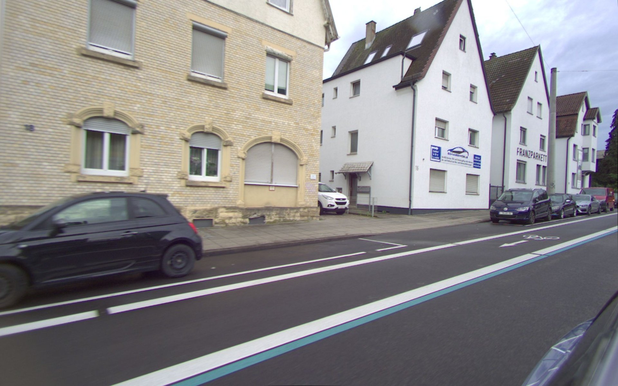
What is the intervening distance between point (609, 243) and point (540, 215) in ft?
24.4

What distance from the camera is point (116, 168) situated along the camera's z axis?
9.43 meters

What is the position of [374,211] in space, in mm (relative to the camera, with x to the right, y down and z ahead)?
(3526, 1072, 16215)

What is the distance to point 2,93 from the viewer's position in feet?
25.3

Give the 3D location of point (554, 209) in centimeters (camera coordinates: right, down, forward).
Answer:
(1368, 108, 1749)

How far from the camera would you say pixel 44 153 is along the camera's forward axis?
27.0 feet

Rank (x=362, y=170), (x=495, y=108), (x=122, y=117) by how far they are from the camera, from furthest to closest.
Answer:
(x=495, y=108), (x=362, y=170), (x=122, y=117)

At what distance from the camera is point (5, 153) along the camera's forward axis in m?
7.81

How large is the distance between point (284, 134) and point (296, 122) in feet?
2.60

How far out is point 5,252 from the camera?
417 centimetres

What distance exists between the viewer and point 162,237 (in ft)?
17.7

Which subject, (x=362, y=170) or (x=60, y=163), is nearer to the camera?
(x=60, y=163)

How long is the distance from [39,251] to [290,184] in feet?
30.4

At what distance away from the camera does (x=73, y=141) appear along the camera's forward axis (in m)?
8.59

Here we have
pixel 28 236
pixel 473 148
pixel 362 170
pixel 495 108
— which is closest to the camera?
pixel 28 236

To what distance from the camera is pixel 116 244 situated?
494cm

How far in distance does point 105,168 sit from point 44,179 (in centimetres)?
143

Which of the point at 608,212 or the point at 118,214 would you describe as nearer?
the point at 118,214

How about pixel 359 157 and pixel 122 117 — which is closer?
pixel 122 117

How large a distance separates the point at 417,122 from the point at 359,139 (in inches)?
171

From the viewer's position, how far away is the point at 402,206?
18402 mm

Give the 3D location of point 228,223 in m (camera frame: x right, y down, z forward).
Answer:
(-2.69, 1.16, 11.20)

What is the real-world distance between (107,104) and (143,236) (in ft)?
18.5
